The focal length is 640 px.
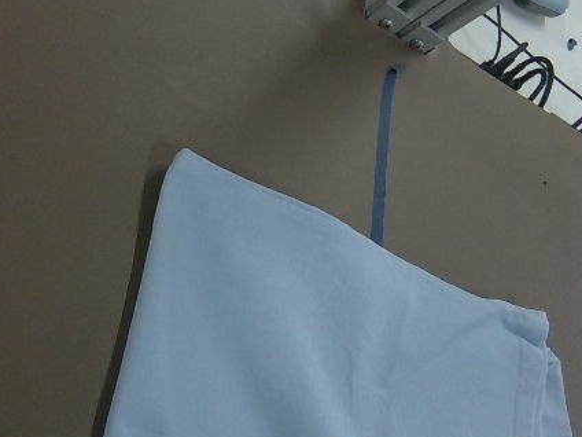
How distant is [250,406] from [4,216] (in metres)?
0.16

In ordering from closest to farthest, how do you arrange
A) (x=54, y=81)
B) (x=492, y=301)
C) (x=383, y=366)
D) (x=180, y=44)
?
(x=54, y=81)
(x=180, y=44)
(x=383, y=366)
(x=492, y=301)

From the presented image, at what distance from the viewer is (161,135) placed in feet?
1.14

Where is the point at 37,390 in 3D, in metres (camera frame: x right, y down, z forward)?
(-0.111, 0.076, 0.273)

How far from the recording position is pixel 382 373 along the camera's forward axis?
0.40 meters

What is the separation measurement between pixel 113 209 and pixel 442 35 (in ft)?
0.98

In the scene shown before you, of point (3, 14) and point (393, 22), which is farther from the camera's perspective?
point (393, 22)

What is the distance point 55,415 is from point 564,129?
528 mm

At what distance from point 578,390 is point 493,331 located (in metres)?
0.10

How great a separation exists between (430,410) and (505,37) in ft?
1.78

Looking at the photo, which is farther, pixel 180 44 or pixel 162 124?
pixel 180 44

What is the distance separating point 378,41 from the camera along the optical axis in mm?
486

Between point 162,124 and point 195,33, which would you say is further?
point 195,33

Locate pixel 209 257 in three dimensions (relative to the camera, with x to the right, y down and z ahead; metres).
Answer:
(-0.044, 0.021, 0.345)

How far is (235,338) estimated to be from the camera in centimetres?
34.0

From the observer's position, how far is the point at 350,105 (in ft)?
1.47

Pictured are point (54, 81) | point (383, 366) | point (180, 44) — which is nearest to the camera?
point (54, 81)

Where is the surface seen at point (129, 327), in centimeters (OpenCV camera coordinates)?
(-7.8, 5.3, 30.7)

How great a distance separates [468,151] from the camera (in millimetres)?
517

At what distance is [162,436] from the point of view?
0.987 feet

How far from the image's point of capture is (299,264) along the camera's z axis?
0.38 metres

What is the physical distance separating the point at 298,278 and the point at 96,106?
0.15 meters

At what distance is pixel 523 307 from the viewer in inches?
19.82
